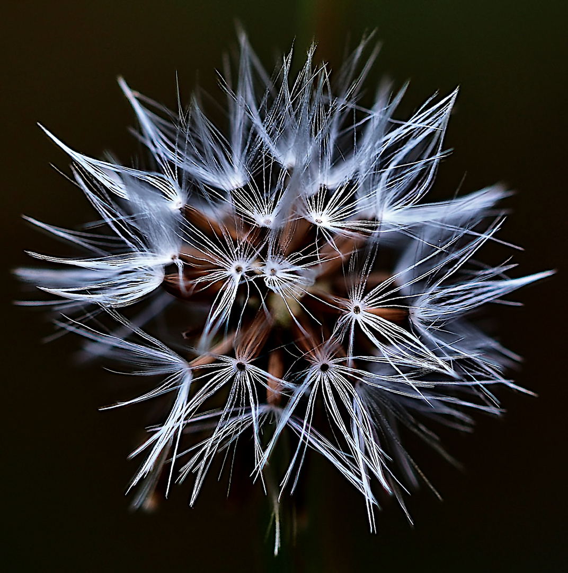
Could you tell me the width of the seedhead sphere?
Answer:
approx. 1.0 in
In this picture, how far from the camera is the seedhead sphere?
Answer:
approx. 1.4 in
